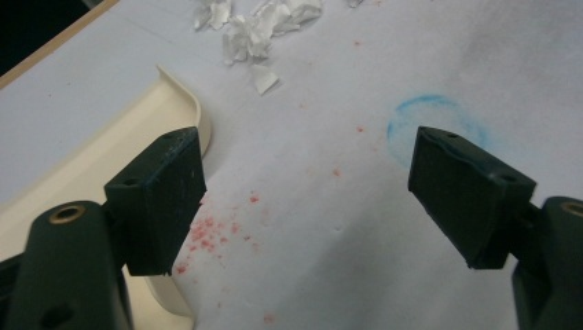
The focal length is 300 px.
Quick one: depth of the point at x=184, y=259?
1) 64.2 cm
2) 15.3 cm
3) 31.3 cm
2) 15.3 cm

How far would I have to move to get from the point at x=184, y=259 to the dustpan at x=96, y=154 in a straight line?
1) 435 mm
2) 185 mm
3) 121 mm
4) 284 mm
3) 121 mm

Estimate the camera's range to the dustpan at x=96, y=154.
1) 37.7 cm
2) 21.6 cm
2) 21.6 cm

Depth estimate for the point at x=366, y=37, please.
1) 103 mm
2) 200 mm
2) 200 mm

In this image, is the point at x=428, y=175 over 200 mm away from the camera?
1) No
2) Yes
1) No

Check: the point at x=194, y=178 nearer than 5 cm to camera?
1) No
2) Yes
1) No

